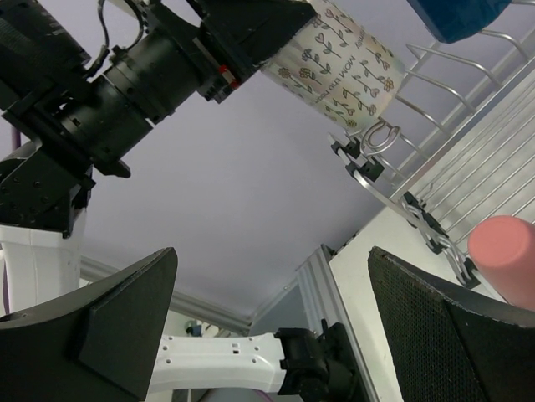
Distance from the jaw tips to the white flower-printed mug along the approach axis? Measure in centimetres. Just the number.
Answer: 18.3
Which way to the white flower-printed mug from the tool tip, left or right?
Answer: right
